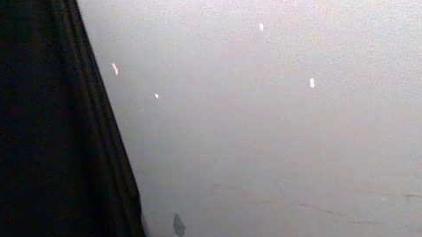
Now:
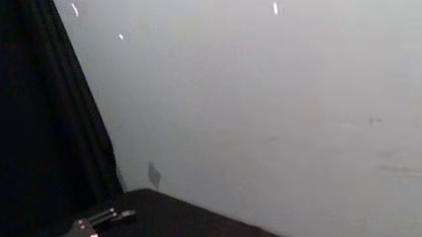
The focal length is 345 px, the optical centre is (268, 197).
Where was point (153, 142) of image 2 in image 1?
[180, 194]
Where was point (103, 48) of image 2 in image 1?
[138, 104]
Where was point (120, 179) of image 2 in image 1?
[144, 228]
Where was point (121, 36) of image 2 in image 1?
[156, 95]
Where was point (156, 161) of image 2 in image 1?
[182, 213]
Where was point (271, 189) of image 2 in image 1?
out of view
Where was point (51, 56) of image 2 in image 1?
[89, 110]
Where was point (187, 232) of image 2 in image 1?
out of view
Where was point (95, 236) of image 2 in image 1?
out of view
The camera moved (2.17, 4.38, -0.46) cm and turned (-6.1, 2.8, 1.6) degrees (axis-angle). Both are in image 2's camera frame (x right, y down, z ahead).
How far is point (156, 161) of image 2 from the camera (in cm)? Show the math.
In image 1: (182, 213)
Lens distortion: small
Without the rotation = (182, 213) rotated by (6.1, -2.8, -1.6) degrees = (164, 179)
Shift in y = 179 - 161 = 18 px
Pixels from centre = 179 - 197 = -18 px
Depth = (focal length * move down - pixels from centre * move ahead) / shift = (345 * 4.38 - (-18) * (-0.46)) / 18 = (1511.1 - 8.28) / 18 = 1502.82 / 18 = 83.5 cm
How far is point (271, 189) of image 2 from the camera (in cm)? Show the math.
In image 1: out of view, so can't triangulate
Estimated depth ≈ 59.2 cm
